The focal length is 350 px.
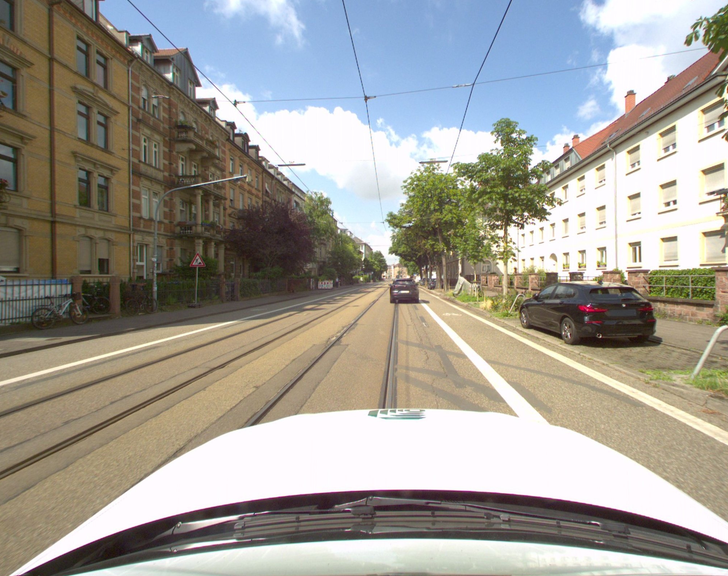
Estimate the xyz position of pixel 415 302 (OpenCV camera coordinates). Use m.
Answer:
(3.28, 0.90, 21.58)

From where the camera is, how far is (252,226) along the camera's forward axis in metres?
31.2

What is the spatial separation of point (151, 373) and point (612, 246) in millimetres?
27026

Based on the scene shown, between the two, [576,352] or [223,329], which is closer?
[576,352]

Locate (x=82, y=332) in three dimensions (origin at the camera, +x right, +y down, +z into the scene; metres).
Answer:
(-8.36, 1.30, 11.33)

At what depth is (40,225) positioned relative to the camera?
712 inches

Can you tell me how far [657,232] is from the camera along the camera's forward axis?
18652 mm

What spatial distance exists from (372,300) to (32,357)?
17.8 metres

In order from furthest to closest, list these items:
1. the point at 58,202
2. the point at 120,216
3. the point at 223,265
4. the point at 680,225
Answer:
the point at 223,265
the point at 120,216
the point at 58,202
the point at 680,225

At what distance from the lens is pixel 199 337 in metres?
10.0

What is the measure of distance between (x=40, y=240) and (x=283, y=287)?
1866cm

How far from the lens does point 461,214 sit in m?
33.9

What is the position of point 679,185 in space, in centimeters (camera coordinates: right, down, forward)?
(1662, -531, 1694)

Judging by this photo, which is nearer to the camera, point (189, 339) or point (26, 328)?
point (189, 339)

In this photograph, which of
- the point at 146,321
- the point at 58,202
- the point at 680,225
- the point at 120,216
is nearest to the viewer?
the point at 146,321

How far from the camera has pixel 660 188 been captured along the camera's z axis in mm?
18273

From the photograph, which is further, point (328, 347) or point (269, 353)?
point (328, 347)

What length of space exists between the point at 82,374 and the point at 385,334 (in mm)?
6237

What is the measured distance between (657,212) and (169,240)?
3242 cm

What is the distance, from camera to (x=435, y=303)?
68.9 ft

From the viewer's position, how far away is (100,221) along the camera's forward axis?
69.9ft

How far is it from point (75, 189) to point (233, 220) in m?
18.2

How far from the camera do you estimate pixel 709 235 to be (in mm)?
15472
